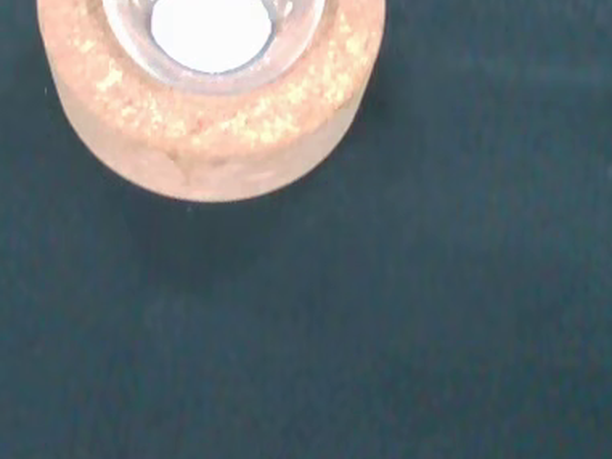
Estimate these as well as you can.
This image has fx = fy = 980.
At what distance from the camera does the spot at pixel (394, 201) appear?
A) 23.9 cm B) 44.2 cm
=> A
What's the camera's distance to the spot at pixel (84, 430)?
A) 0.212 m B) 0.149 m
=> A
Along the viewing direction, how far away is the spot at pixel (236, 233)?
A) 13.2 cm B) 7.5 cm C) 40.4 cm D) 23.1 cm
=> D
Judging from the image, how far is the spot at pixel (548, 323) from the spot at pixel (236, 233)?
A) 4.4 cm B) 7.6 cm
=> B
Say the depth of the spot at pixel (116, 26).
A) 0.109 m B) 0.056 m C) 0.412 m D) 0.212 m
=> D
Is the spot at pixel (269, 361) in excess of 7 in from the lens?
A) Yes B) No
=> A
